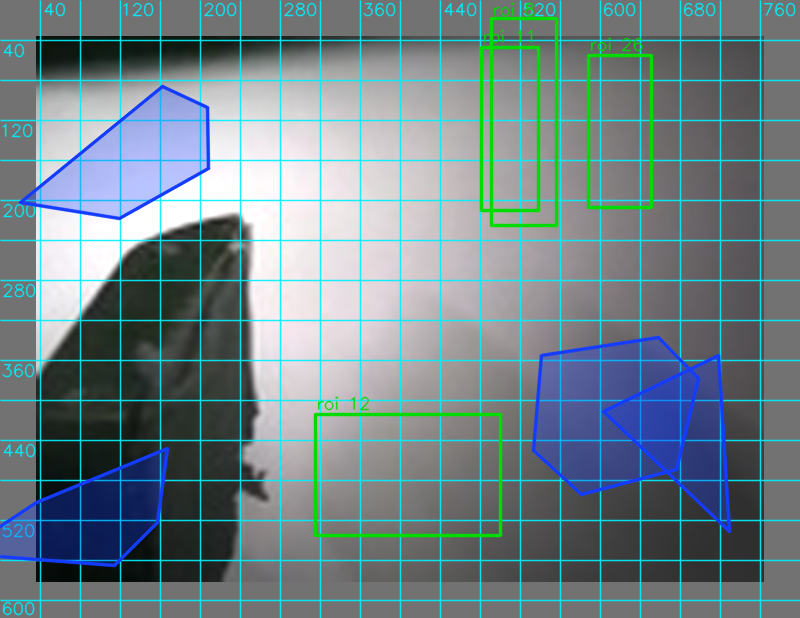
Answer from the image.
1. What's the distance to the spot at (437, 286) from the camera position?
around 13.0 cm
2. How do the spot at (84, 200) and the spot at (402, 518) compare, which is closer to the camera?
the spot at (402, 518)
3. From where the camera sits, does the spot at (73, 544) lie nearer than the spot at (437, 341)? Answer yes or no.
yes
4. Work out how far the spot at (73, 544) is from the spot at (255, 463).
around 5.4 cm
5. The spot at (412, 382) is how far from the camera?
around 12.5 cm
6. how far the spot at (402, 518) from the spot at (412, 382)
around 1.6 cm
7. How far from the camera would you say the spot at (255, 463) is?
around 12.1 cm
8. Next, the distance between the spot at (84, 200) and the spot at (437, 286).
around 4.7 cm
